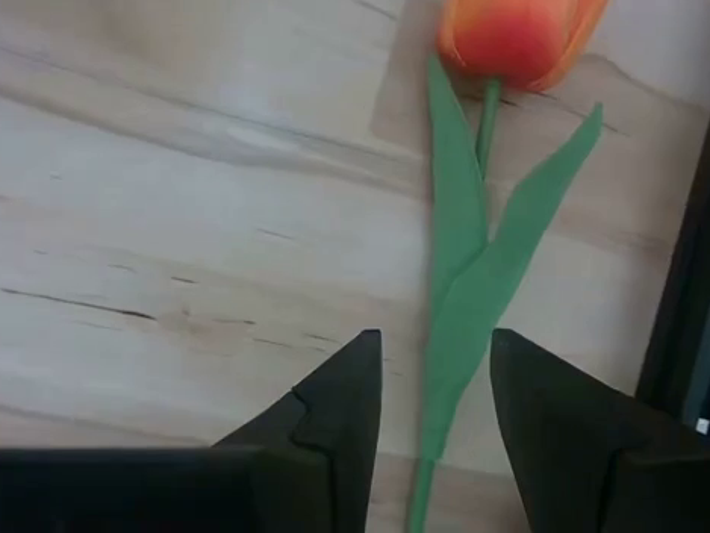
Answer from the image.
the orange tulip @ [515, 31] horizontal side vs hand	Right.
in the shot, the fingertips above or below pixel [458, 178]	Below.
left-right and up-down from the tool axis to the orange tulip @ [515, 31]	Right 2 cm, up 7 cm.
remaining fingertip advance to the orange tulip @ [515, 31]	4 cm.
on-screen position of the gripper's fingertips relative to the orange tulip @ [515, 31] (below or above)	Below.
